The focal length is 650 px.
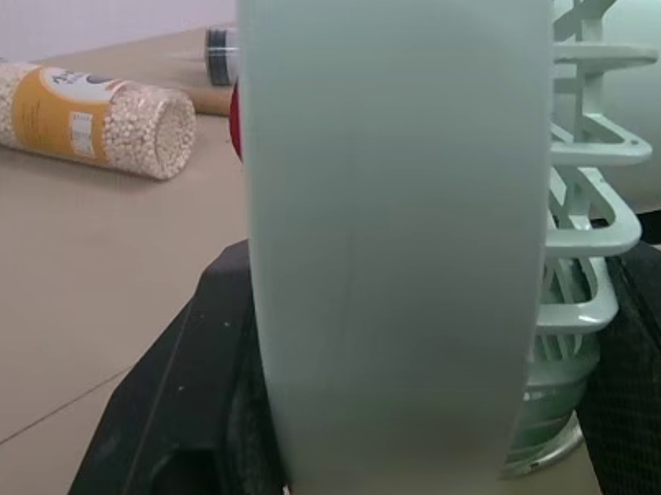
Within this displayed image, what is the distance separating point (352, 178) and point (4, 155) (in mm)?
453

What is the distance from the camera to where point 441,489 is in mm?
73

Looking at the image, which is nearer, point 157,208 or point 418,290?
point 418,290

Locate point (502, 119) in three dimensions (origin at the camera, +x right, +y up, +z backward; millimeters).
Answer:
(15, 11, -53)

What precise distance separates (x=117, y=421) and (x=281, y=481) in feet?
0.067

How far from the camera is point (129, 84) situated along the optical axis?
41.7 cm

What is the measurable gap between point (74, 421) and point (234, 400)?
0.234 m

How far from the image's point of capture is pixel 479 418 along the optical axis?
64 mm

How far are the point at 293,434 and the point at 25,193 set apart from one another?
1.288 ft

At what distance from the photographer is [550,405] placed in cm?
7.5

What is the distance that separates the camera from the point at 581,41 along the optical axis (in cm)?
6.9

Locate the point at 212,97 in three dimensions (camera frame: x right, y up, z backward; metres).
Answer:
(-0.091, 0.117, -0.504)

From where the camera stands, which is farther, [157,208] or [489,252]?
[157,208]

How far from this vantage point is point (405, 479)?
0.234 ft

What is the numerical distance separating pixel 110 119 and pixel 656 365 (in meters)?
0.386

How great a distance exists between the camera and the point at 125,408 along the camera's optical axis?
2.55 inches

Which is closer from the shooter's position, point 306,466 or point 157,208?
point 306,466

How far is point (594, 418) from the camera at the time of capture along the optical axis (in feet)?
0.250

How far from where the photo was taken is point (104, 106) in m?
0.402

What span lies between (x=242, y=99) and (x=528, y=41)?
0.082 feet

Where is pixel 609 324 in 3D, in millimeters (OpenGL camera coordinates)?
(31, -9, -71)
